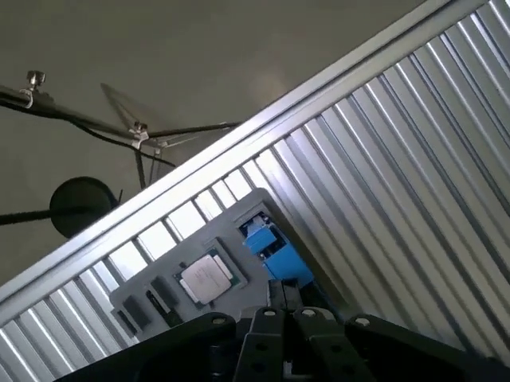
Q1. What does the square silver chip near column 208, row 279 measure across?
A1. 4.7 cm

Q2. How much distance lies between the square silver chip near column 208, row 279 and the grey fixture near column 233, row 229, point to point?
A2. 5.8 cm

